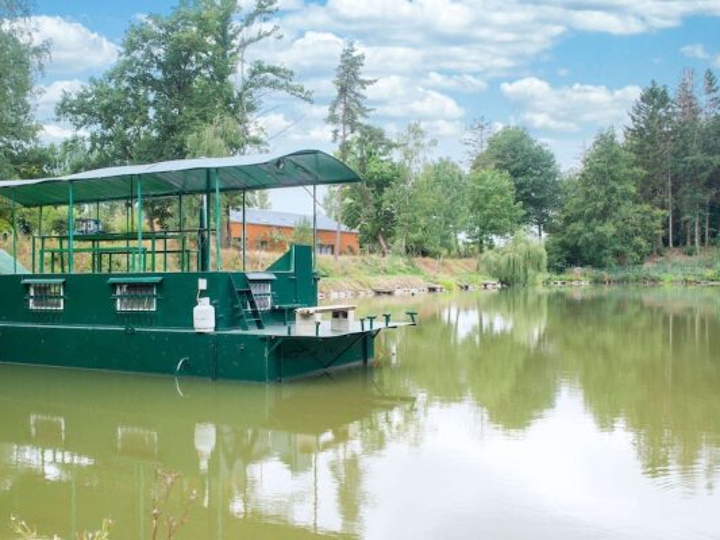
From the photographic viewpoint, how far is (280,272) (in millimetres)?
17067

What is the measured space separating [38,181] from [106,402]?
661 cm

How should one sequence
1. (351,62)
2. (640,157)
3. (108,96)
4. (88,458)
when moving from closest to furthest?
(88,458), (108,96), (351,62), (640,157)

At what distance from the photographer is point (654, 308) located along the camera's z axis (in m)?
33.3

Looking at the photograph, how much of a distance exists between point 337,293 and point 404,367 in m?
25.1

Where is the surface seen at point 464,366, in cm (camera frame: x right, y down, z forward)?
(228, 211, 1710)

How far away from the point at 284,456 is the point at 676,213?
211 feet

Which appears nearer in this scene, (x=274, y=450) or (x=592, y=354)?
(x=274, y=450)

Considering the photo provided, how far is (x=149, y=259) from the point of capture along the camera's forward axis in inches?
1262

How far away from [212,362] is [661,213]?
54.0 metres

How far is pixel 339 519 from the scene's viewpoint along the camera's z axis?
287 inches

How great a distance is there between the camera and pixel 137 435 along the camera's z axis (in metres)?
10.8

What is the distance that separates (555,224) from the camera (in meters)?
66.7

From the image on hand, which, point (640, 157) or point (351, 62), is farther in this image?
point (640, 157)

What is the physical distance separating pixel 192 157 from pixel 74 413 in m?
23.1

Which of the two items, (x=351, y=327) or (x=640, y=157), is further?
(x=640, y=157)

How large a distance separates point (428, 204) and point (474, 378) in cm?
3966

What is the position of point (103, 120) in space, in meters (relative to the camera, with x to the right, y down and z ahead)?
(-12.37, -7.19, 37.36)

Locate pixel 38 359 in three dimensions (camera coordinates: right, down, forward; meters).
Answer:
(-7.10, 1.98, 17.09)

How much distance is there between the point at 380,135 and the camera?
54312 mm

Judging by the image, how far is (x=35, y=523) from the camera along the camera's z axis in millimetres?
7201

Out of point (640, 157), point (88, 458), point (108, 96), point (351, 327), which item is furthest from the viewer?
point (640, 157)

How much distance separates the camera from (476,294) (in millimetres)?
46308
